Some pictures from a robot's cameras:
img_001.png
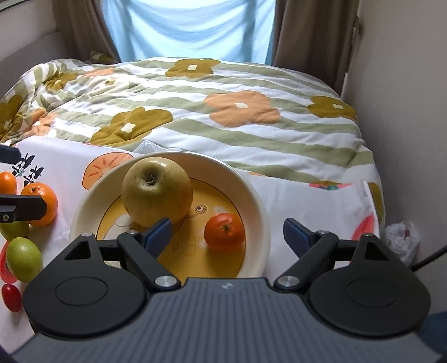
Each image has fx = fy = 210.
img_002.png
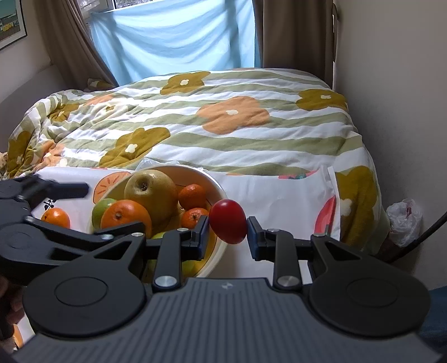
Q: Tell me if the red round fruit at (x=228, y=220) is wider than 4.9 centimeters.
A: No
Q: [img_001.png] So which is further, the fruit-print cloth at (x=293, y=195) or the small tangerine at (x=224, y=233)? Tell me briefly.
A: The fruit-print cloth, it's more distant.
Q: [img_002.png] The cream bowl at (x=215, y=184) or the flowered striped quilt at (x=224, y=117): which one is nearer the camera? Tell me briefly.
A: The cream bowl.
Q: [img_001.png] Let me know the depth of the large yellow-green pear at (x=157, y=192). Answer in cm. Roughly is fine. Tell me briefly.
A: I'd say 17 centimeters.
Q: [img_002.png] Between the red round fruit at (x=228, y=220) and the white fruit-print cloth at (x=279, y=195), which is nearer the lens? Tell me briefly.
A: It looks like the red round fruit is nearer.
